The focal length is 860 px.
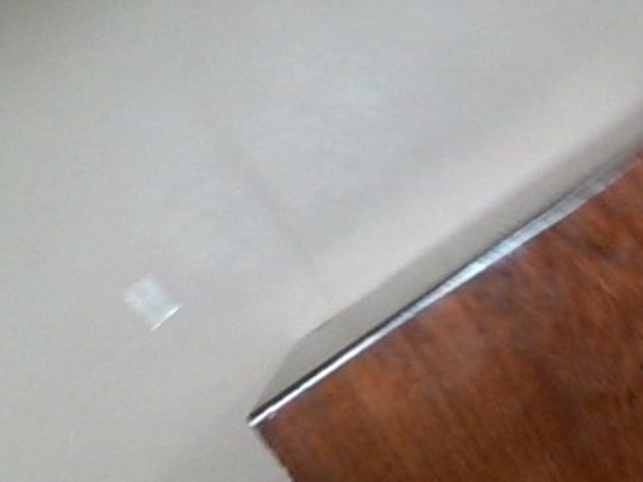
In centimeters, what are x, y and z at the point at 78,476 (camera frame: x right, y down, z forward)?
(-15.9, 15.5, 55.7)

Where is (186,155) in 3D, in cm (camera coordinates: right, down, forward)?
(-8.4, -5.3, 55.0)

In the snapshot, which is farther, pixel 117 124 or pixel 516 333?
pixel 117 124

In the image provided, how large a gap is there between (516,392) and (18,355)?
0.356m

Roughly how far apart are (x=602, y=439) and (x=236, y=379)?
10.94 inches

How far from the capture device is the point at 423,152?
0.540 m

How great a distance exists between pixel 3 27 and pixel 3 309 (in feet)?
0.579

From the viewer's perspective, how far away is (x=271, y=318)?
0.548 meters

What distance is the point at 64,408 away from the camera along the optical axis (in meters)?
0.557

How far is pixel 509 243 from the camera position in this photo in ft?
1.084

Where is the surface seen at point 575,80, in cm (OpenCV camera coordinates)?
(15.9, -10.0, 53.2)

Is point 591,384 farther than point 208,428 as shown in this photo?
No

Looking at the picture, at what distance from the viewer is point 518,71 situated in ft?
1.755

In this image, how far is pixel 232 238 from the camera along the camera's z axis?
0.549m

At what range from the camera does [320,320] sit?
0.546m

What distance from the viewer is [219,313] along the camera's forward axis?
55.0 cm

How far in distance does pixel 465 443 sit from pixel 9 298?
346mm

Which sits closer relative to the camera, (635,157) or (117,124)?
(635,157)

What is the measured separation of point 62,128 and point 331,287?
0.196 m

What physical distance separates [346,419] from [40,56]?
1.126ft

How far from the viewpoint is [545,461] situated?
0.329 meters
